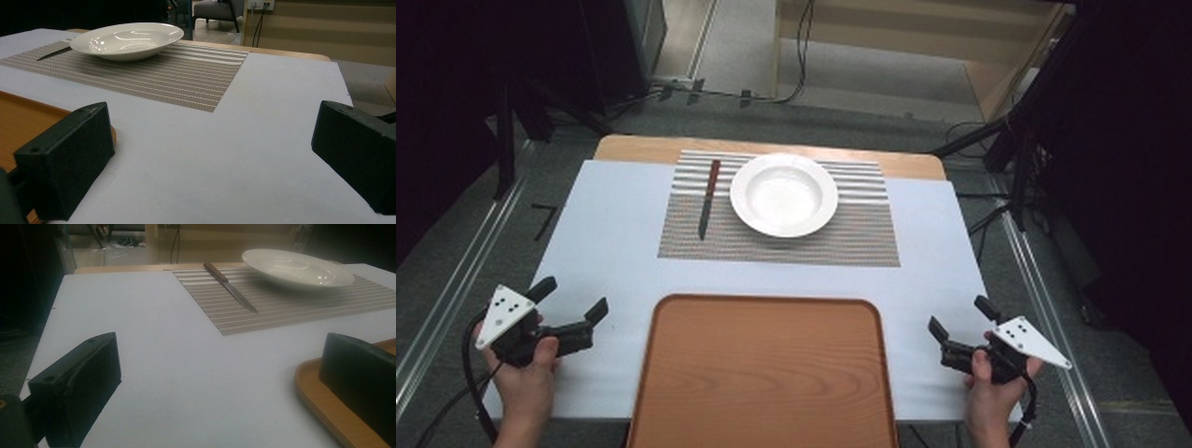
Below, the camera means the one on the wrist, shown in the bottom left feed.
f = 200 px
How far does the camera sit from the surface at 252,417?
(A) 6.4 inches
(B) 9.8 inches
A
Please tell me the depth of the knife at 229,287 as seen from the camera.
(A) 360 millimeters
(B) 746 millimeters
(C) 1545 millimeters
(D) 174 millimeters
A
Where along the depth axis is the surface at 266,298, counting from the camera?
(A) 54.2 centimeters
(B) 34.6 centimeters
B
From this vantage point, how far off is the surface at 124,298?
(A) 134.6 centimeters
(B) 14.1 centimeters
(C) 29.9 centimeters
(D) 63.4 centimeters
C
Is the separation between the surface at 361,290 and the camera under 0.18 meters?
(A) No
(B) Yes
A
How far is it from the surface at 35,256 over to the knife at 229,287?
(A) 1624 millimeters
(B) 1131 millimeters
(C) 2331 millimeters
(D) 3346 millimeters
B
